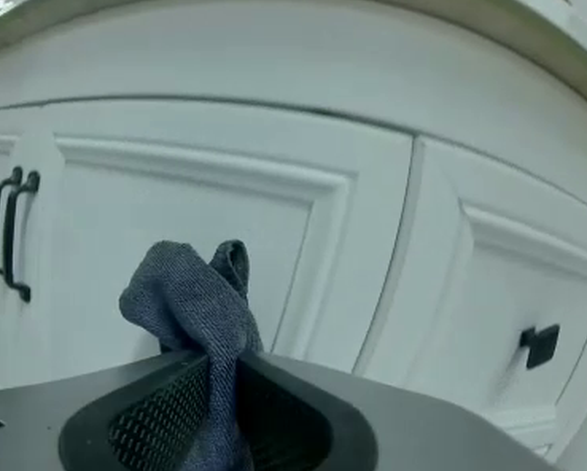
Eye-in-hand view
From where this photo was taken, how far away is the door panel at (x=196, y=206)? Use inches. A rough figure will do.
5
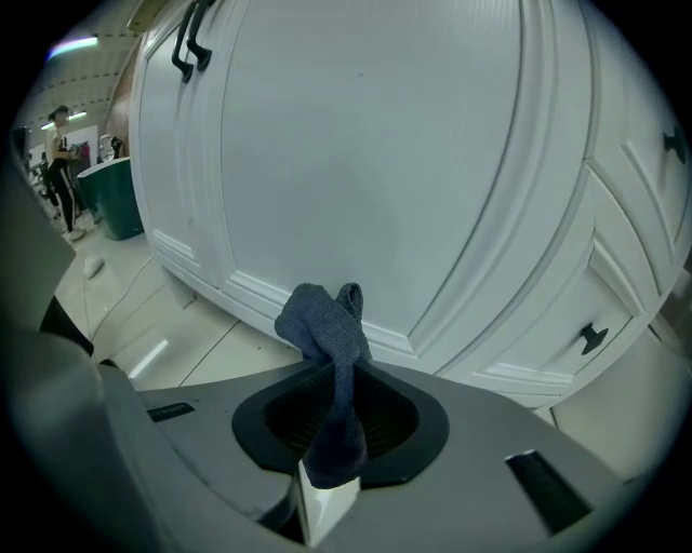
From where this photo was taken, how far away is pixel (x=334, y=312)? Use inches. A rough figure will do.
4
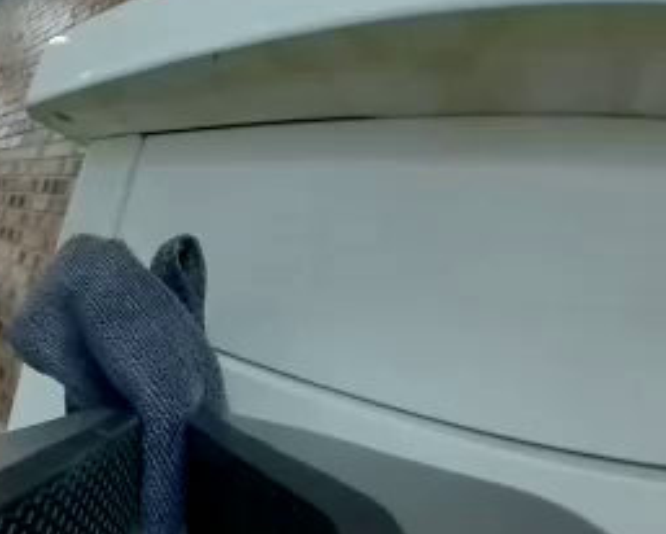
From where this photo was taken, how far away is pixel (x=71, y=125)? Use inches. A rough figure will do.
7
